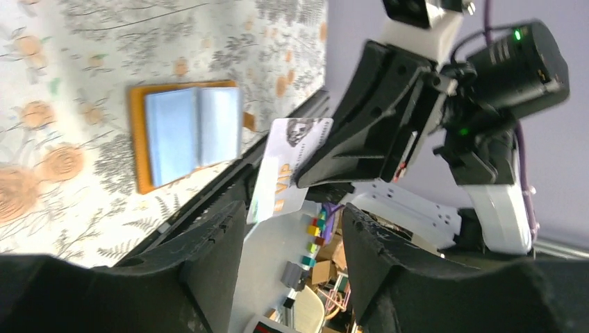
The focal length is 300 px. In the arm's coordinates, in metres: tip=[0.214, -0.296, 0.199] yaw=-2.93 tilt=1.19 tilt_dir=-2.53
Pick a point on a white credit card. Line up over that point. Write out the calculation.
White credit card: at (297, 135)
Going straight down, the gripper lands at: (53, 144)
Error right in the picture ≈ 0.062 m
Error up in the picture ≈ 0.011 m
Picture right, in the arm's axes = (cos(yaw), sin(yaw)) = (cos(-2.93), sin(-2.93)) = (-0.978, -0.210)
Picture up, in the arm's axes = (-sin(yaw), cos(yaw)) = (0.210, -0.978)
Move = error right × picture right + error up × picture up = 0.062 × (-0.978, -0.210) + 0.011 × (0.210, -0.978) = (-0.058, -0.024) m
Target = tip + move = (0.214, -0.296) + (-0.058, -0.024) = (0.156, -0.320) m
Distance to move = √((-0.058)² + (-0.024)²) = 0.063 m
Already lined up (within 0.02 m)? 0.063 ≥ 0.02, so no
